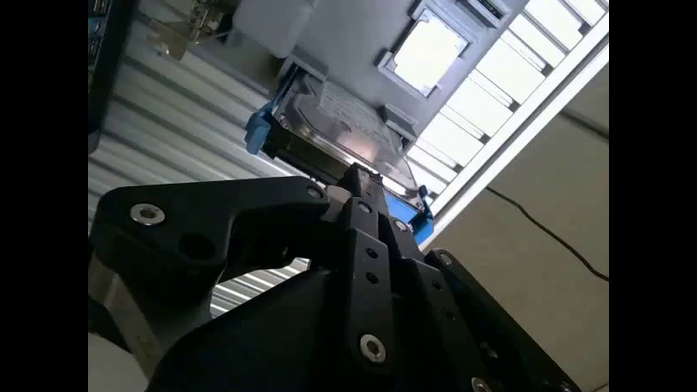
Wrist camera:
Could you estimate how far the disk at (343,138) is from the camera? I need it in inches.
7.8 in
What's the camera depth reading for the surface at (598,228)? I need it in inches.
49.5 in
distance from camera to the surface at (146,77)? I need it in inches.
11.9 in
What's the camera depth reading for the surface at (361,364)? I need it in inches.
2.3 in
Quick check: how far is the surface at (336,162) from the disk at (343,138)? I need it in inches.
0.9 in
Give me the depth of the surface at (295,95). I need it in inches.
8.1 in
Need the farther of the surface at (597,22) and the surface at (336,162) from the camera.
The surface at (597,22)
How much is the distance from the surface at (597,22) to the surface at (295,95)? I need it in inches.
10.7 in
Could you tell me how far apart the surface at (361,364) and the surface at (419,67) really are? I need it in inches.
10.6 in
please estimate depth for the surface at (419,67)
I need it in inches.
11.1 in
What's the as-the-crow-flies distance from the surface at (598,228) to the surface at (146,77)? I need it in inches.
58.9 in
